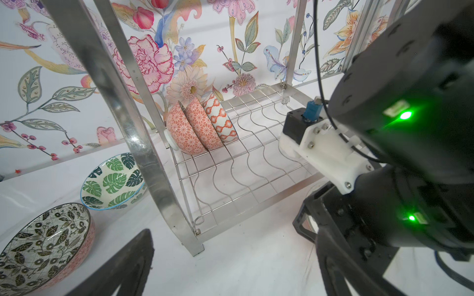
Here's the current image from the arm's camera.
end effector to the floral bowl @ [114, 187] axial: 8.4 in
the floral bowl @ [114, 187] side relative to gripper (left/right): left
